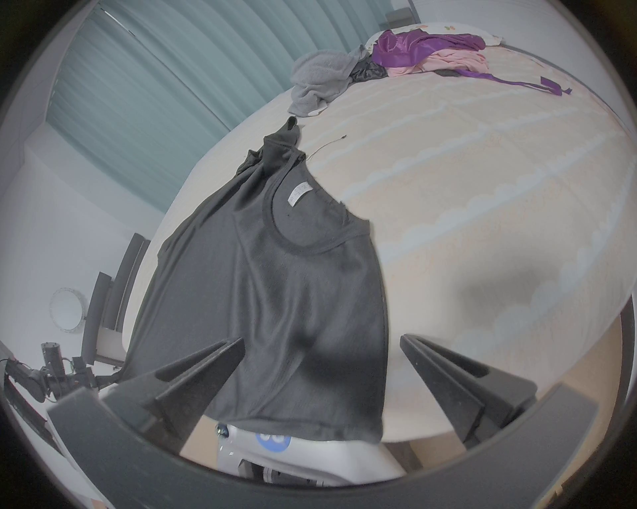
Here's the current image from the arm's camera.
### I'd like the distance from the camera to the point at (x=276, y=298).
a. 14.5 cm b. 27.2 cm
a

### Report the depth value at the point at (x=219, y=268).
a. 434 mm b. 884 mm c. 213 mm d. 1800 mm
c

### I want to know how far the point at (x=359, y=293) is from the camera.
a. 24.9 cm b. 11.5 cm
b

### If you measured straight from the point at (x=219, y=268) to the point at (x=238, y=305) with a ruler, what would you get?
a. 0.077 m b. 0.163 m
a

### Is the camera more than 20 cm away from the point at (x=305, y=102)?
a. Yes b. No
a

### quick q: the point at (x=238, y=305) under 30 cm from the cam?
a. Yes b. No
a

